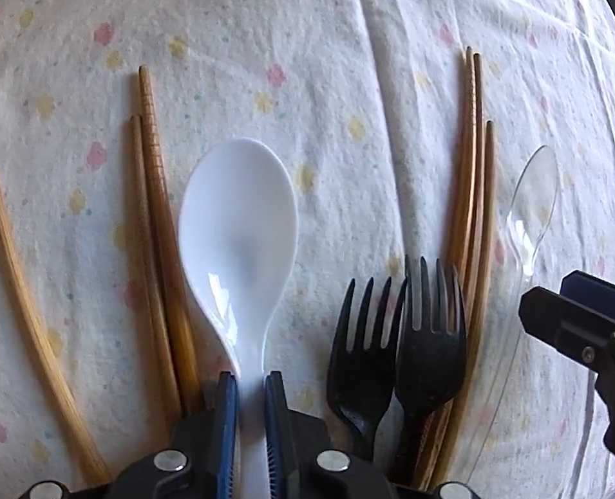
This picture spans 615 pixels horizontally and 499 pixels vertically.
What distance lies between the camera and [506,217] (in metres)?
0.159

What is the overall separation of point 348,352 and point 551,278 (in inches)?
4.50

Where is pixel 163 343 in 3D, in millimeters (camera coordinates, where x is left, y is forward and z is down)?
(46, 118, 30)

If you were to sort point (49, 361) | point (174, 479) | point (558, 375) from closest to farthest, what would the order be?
point (174, 479)
point (49, 361)
point (558, 375)

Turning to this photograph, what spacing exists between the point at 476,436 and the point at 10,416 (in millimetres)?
190

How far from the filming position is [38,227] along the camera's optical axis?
4.32 inches

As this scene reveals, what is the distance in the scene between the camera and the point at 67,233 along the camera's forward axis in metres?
0.113

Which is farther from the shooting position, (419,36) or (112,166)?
(419,36)

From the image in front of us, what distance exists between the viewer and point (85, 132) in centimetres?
11.6

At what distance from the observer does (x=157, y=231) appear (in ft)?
0.396

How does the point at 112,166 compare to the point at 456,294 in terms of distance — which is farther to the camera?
the point at 456,294

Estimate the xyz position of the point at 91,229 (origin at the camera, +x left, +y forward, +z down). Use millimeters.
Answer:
(69, 115, -8)

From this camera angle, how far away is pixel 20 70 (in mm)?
109

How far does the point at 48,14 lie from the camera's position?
0.368 feet

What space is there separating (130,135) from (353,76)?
85 millimetres

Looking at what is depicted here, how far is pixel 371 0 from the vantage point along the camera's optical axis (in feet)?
0.478

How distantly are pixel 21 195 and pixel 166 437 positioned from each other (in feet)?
0.323

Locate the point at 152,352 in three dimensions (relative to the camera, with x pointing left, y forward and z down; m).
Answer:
(0.050, 0.118, 0.033)

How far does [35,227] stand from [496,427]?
20.6cm

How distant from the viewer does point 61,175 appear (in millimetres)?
113

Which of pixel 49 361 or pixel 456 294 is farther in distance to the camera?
pixel 456 294

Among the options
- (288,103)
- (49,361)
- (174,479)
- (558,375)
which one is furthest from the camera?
(558,375)

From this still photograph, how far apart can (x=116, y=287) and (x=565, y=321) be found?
0.154 m
